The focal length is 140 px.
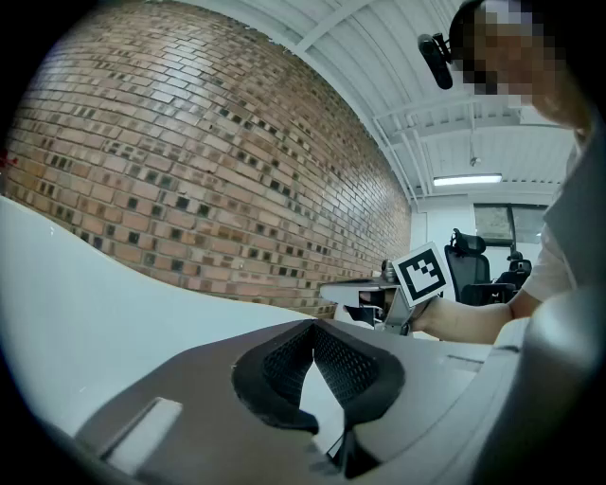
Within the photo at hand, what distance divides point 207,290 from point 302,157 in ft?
2.850

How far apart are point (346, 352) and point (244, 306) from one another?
1.967 ft

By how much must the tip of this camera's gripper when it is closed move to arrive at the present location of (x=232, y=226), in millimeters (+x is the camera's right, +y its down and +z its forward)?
(-326, -127, 455)

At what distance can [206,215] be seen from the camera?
0.495 m

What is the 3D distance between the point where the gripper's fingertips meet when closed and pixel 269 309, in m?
0.586

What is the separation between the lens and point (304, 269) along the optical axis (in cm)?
83.9

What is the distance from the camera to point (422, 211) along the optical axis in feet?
9.730

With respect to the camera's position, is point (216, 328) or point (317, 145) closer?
point (216, 328)

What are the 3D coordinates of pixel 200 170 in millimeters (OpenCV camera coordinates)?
(-431, -301, 457)

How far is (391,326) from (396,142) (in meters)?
2.603

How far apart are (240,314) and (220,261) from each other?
9.45 inches

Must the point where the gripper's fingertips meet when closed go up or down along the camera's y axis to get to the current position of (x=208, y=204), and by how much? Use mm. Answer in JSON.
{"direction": "up", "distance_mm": 215}

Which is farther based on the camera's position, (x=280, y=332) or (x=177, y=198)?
(x=177, y=198)

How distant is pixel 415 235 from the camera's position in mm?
2952

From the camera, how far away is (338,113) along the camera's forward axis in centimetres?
104.4

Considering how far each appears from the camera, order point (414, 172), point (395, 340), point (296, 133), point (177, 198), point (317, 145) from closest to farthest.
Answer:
1. point (395, 340)
2. point (177, 198)
3. point (296, 133)
4. point (317, 145)
5. point (414, 172)

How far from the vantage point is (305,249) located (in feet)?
2.743

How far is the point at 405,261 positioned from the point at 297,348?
15.5 centimetres

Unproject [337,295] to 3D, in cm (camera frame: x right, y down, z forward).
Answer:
(4.8, 8.0, 21.3)

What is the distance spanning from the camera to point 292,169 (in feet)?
2.449

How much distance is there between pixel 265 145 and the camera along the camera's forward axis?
63.3cm

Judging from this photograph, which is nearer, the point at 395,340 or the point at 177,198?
the point at 395,340

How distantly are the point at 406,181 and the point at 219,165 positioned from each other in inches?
123.96

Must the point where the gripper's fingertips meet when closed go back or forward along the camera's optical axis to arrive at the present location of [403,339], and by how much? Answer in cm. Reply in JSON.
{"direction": "back", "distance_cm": 4.8}

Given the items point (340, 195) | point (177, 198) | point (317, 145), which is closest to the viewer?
point (177, 198)

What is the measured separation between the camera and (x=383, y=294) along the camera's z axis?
17.7cm

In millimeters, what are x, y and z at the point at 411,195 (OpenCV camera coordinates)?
(2666, -1241, 3042)
